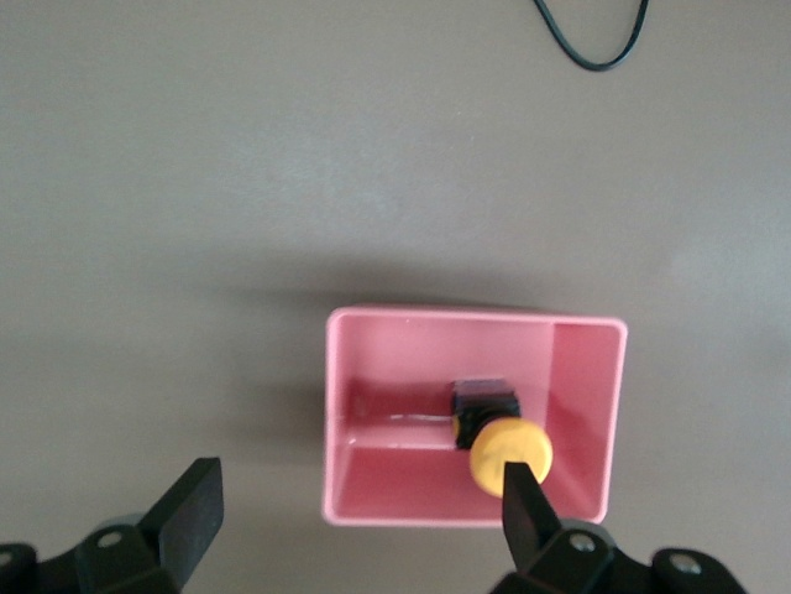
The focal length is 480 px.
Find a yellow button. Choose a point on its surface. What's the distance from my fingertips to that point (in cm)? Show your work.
Where the fingertips would meet: pixel (367, 473), depth ≈ 16.4 cm
Yellow button: pixel (507, 439), depth ≈ 22.2 cm
Ahead = object depth − fingertip depth = 22.2 − 16.4 = 5.8 cm
Right of the fingertips ≈ 6.1 cm
Down from the fingertips ≈ 0.6 cm
Straight-line distance = √(ahead² + right² + down²) = √(5.8² + 6.1² + 0.6²) = 8.4 cm
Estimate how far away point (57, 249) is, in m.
0.274
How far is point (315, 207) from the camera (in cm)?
28.0
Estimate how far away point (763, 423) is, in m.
0.317
